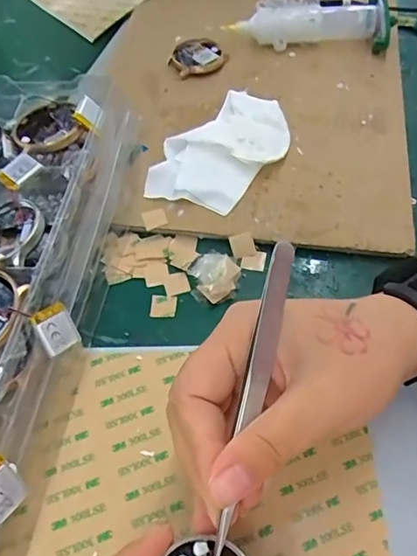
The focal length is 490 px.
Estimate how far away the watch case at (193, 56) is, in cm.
42.5
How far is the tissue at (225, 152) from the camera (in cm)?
35.9
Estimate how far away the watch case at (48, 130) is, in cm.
31.2
